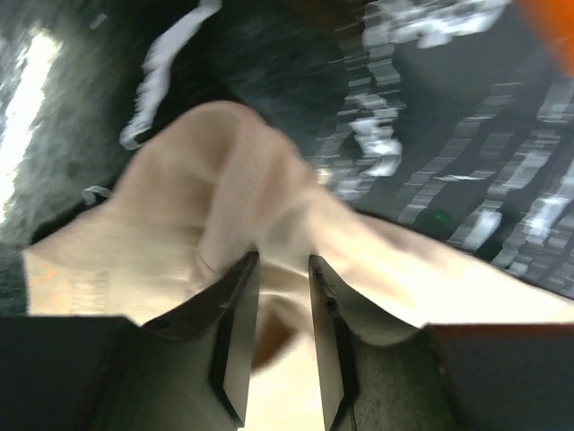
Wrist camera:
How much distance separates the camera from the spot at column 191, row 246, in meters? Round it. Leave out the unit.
0.14
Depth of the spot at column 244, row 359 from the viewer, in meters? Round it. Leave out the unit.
0.10
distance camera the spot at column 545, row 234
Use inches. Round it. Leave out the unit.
10
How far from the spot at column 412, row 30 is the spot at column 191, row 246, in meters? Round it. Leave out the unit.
0.12
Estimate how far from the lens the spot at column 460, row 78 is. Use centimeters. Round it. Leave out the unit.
16
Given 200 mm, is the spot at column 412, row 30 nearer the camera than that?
yep
